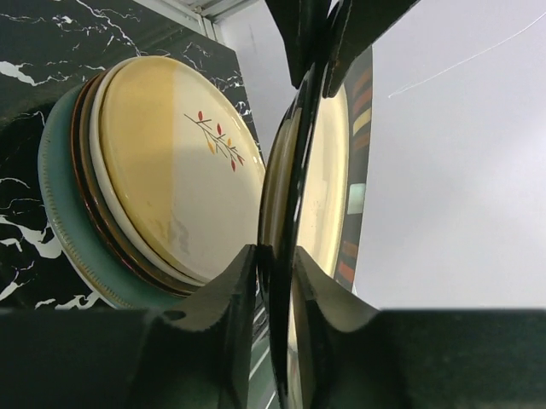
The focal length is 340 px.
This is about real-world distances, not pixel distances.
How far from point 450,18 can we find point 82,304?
0.561 m

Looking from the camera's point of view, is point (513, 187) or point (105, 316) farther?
point (513, 187)

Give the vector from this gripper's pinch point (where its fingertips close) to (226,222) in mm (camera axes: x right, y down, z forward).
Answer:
(-43, -6, 152)

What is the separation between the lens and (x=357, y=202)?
0.917ft

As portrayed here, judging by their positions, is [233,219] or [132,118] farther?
[233,219]

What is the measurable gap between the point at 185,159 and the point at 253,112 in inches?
14.13

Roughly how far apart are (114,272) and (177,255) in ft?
0.136

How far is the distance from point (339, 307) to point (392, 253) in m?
0.516

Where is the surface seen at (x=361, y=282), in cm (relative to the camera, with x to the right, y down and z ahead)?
(15.0, 13.1, 59.0)

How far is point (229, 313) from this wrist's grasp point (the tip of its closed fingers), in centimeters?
7.5

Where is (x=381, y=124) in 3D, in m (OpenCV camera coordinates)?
(0.167, -0.132, 0.527)

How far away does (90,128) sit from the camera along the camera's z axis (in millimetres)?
214

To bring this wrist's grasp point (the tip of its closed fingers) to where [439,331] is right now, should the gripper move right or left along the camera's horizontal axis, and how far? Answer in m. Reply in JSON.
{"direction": "right", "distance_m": 0.018}

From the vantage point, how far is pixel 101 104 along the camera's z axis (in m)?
0.220

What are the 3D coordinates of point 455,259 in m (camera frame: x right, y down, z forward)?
(0.282, 0.081, 0.521)

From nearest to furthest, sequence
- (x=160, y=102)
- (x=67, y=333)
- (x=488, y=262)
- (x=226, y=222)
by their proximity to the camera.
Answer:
(x=67, y=333) < (x=160, y=102) < (x=226, y=222) < (x=488, y=262)

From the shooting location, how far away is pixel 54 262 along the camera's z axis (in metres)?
0.241

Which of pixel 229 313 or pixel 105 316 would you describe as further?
pixel 229 313

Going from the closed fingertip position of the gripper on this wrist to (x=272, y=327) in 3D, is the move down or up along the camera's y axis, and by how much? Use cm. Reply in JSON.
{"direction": "down", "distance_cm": 1.9}

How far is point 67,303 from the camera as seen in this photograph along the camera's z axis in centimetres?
24.4

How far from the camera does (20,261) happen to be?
0.727 ft

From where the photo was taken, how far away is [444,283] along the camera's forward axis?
535mm

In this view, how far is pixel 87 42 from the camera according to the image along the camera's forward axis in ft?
1.008

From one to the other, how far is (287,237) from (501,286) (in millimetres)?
534

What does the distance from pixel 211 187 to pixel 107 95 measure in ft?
0.359

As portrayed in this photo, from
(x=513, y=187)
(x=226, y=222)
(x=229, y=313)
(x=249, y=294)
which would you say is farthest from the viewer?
(x=513, y=187)

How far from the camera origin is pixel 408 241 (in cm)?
54.5
